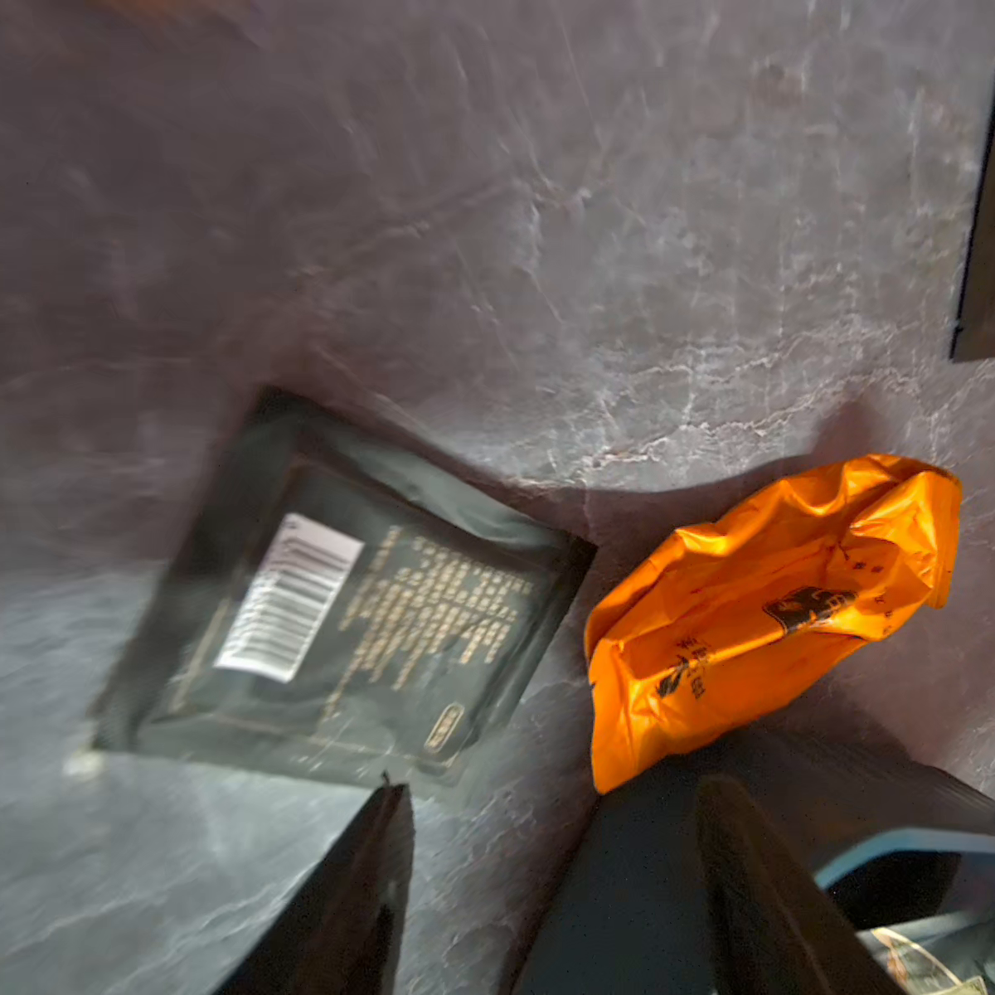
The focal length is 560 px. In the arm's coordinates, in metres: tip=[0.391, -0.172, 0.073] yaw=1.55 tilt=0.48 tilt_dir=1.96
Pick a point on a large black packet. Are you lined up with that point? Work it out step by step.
Large black packet: pixel (360, 606)
Going straight down, the gripper lands at: (459, 642)
Gap right in the picture ~ -0.023 m
Gap up in the picture ~ 0.015 m
Picture right, in the arm's axes = (cos(yaw), sin(yaw)) = (cos(1.55), sin(1.55)) = (0.021, 1.000)
Picture up, in the arm's axes = (-sin(yaw), cos(yaw)) = (-1.000, 0.021)
Move = gap right * picture right + gap up * picture up = -0.023 * (0.021, 1.000) + 0.015 * (-1.000, 0.021) = (-0.015, -0.023) m
New position = tip + move = (0.391, -0.172) + (-0.015, -0.023) = (0.376, -0.195) m
Distance to move = sqrt((-0.015)**2 + (-0.023)**2) = 0.027 m
Lined up (within 0.02 m)? 0.027 >= 0.02, so no
